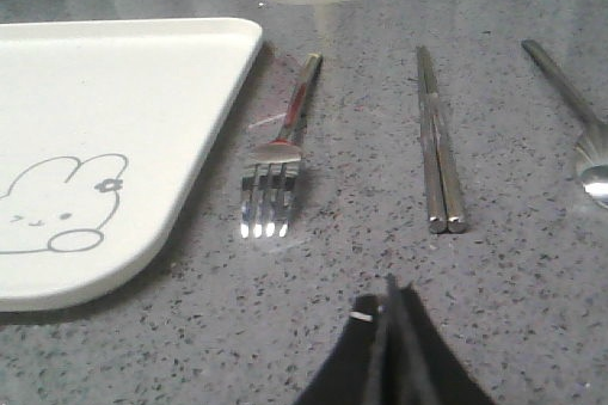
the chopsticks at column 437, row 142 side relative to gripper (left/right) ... right
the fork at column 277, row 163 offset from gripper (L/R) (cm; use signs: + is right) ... -4.6
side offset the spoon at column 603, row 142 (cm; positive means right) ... 9.3
